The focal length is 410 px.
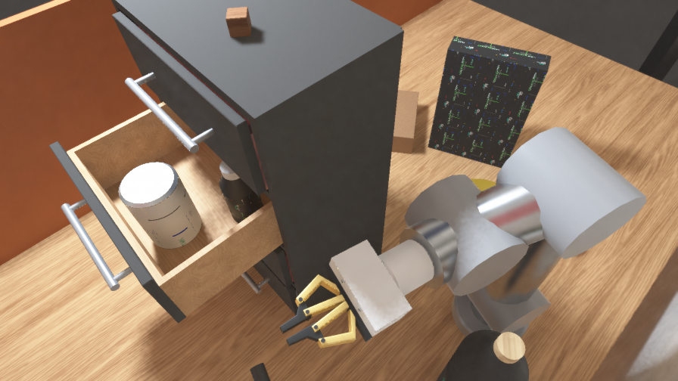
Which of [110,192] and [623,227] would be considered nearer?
[110,192]

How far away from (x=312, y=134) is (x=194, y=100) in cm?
13.5

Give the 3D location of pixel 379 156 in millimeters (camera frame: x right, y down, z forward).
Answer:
(58, -50, 594)

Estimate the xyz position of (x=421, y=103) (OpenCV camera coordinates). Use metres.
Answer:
(0.233, -0.244, 1.161)

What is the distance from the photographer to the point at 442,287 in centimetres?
82.7

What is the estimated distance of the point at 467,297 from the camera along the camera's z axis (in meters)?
0.777

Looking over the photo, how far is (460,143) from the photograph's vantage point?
1003mm

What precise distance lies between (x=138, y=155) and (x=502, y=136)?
0.749 metres

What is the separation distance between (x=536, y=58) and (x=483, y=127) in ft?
0.611

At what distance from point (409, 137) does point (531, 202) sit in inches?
22.39

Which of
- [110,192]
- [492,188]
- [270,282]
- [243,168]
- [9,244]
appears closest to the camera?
[243,168]

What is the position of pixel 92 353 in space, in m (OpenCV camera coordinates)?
(-0.461, 0.305, 0.770)

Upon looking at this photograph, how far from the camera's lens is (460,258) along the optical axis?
464 millimetres

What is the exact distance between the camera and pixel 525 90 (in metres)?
0.828

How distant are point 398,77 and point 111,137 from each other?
0.430m

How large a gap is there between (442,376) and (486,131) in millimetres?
559

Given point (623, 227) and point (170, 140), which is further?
point (623, 227)

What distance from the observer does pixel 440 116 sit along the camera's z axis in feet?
3.168

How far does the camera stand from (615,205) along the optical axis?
0.403 metres

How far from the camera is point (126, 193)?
0.512m

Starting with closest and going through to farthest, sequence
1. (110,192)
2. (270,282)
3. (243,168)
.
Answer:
(243,168)
(110,192)
(270,282)

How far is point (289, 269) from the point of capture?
656mm
